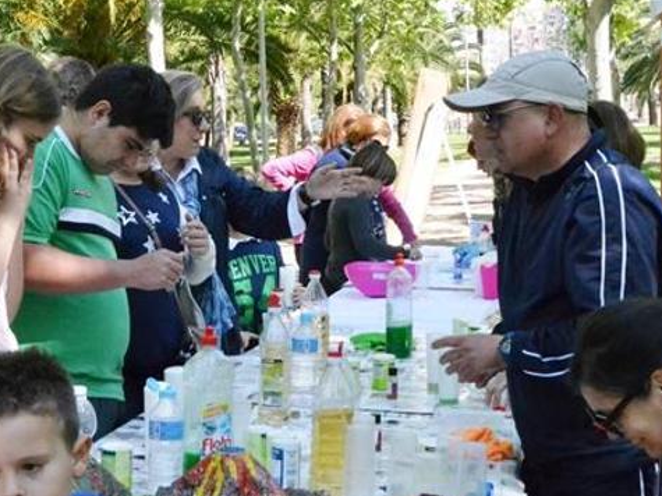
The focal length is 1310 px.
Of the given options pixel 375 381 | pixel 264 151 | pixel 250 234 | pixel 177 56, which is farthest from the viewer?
pixel 177 56

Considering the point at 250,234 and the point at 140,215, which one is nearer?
the point at 140,215

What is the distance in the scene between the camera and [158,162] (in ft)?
14.9

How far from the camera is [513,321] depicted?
10.9ft

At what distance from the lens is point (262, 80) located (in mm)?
27090

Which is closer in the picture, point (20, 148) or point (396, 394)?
point (20, 148)

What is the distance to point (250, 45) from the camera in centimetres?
3578

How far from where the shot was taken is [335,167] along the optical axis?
5405 mm

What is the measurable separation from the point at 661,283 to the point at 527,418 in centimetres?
47

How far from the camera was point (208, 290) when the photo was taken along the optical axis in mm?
5104

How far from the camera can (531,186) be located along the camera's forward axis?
3.36m

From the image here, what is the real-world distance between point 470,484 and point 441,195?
82.4 ft

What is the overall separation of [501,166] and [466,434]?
745 mm

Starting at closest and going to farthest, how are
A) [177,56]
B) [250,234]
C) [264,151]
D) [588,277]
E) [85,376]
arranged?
1. [588,277]
2. [85,376]
3. [250,234]
4. [264,151]
5. [177,56]

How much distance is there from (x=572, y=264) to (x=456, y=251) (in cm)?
504

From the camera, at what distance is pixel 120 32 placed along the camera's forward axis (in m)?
26.8

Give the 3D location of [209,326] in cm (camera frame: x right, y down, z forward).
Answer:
(-40, 26, 429)

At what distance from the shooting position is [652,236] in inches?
124

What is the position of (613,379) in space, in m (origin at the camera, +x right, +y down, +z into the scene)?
(0.53, 0.25, 2.49)

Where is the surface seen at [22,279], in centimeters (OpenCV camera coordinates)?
(-84, 9, 355)

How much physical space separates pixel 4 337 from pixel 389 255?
13.6 feet

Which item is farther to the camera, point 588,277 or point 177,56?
point 177,56

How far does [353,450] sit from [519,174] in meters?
0.81
